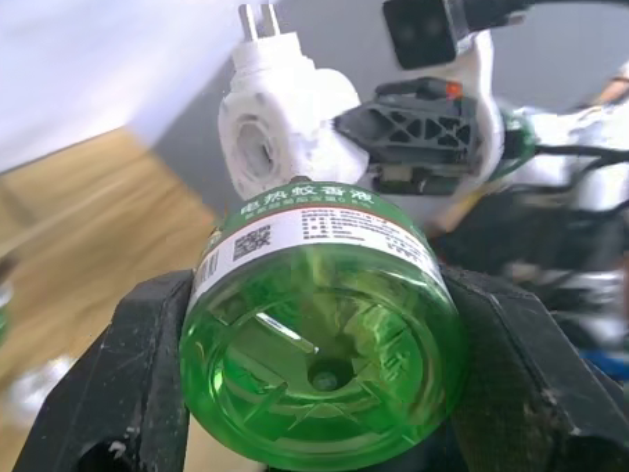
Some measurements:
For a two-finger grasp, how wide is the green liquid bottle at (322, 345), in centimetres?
Somewhere near 4.0 centimetres.
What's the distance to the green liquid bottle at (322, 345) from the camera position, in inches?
The depth is 3.2 inches.
